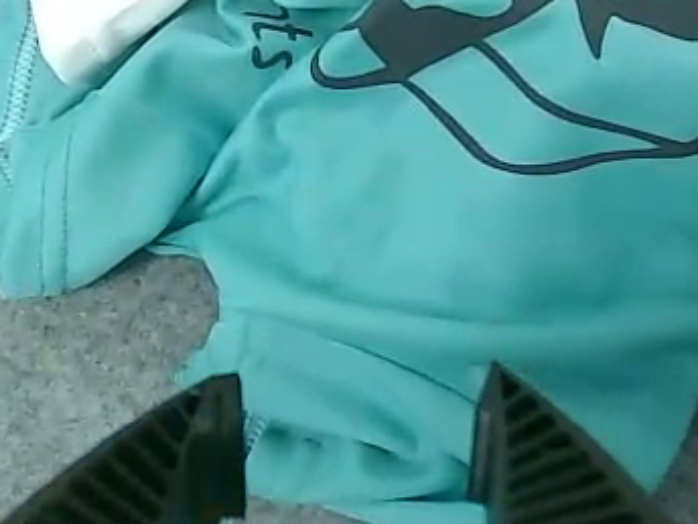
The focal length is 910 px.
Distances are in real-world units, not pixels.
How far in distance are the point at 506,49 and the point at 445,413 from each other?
0.312 ft

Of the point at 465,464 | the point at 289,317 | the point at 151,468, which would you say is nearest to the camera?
the point at 151,468

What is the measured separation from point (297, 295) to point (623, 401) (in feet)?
0.30

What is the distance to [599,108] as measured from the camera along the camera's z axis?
0.22 metres

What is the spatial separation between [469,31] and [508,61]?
0.01 metres

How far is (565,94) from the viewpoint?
22.3 cm

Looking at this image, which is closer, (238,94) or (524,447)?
(524,447)

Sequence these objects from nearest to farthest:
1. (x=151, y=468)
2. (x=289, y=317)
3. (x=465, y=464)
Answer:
(x=151, y=468)
(x=289, y=317)
(x=465, y=464)

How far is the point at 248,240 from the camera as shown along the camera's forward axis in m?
0.25

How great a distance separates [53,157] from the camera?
24.3 cm

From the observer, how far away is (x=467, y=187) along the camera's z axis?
0.774ft

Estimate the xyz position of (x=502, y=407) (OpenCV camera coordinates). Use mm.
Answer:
(20, 19, 124)

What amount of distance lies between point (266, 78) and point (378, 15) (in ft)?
0.12

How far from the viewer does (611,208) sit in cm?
23.4

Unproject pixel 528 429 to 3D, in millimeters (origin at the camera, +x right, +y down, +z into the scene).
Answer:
(23, 21, 119)

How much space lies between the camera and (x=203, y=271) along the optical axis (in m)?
0.27

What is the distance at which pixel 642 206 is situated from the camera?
23.4cm

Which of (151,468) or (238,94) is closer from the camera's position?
(151,468)

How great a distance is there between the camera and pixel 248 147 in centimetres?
25.1

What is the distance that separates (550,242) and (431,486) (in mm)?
74

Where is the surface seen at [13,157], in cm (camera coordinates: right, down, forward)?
(-9.5, -3.0, 25.4)

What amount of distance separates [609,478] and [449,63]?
0.14 m

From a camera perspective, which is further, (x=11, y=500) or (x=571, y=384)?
(x=11, y=500)
